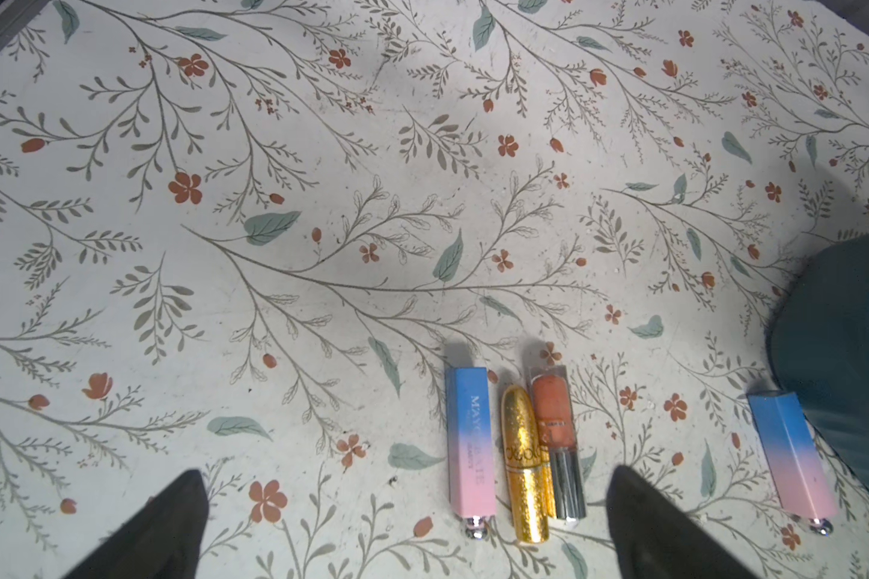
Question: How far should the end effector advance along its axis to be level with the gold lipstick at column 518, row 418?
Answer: Approximately 10.1 cm

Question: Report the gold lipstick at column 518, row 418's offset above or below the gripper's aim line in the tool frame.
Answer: Down by 8.7 cm

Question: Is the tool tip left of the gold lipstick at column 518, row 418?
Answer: Yes

